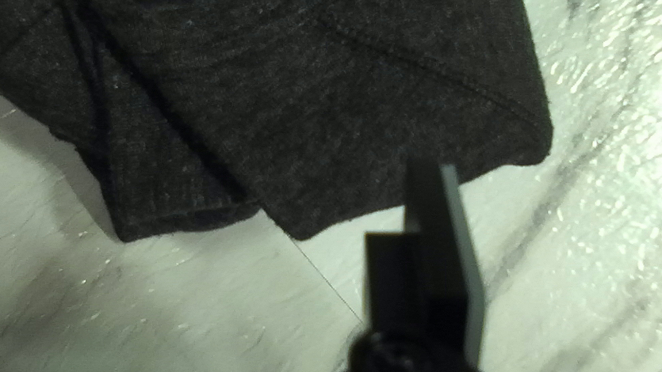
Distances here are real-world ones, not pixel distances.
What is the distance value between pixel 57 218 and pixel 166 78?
0.349ft

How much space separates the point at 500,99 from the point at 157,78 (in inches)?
4.42

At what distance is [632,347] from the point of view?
0.346 m

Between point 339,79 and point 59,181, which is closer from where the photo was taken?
point 339,79

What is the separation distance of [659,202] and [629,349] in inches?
2.39

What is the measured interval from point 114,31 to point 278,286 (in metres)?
0.125

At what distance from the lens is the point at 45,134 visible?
350mm

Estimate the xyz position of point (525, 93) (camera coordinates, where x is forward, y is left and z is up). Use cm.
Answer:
(29.5, -6.6, 3.2)

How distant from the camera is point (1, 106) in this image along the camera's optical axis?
0.351 metres

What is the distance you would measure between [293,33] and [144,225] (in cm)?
10.1

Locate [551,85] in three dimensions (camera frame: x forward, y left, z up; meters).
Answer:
(0.352, -0.089, 0.041)

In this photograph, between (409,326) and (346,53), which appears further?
(346,53)

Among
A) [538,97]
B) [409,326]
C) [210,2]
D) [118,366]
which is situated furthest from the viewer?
[118,366]

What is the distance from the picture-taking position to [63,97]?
0.296 meters

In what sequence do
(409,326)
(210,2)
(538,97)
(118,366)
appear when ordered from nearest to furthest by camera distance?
(409,326) → (210,2) → (538,97) → (118,366)

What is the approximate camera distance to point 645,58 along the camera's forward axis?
352 millimetres

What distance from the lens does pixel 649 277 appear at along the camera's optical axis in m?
0.348

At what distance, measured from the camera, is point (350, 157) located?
274mm

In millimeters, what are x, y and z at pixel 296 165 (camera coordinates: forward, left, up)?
(271, 11, 6)

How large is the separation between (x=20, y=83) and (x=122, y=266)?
0.288 ft

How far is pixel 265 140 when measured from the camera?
27.2cm

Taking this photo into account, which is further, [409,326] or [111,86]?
[111,86]

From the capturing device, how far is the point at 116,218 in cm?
32.6
